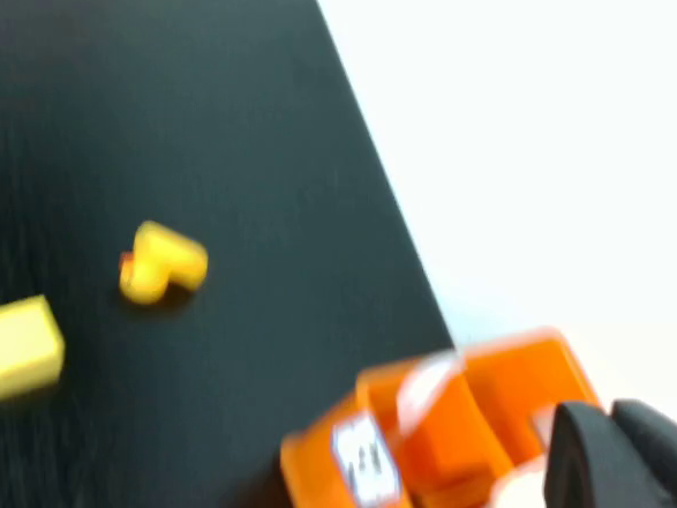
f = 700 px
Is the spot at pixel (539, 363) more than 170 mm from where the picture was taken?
yes
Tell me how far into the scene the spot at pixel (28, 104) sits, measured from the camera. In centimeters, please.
about 48.4 cm
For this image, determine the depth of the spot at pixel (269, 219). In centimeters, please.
about 51.9 cm
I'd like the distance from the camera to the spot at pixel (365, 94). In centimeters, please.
about 65.6 cm
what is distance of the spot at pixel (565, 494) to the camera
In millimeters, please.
about 109 mm
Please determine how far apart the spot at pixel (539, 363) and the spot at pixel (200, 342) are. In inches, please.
about 8.3 in
